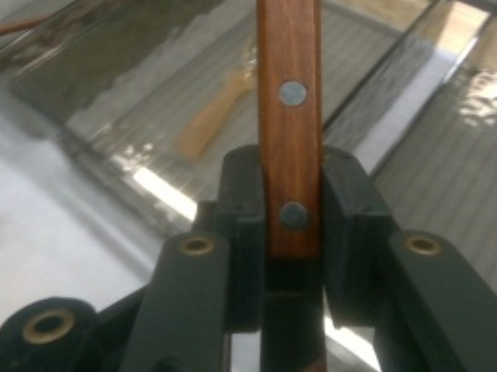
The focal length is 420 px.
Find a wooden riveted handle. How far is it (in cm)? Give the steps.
Position in the image: (297, 63)
Opposite edges: (258, 90), (319, 90)
Size in the image = 319 - 258 = 61 px
Real size ≈ 1.3 cm
Depth = focal length · real size / size in the image = 420 · 1.3 / 61 = 9.0 cm
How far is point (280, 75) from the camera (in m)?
0.090
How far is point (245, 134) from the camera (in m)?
0.289
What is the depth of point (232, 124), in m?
0.293
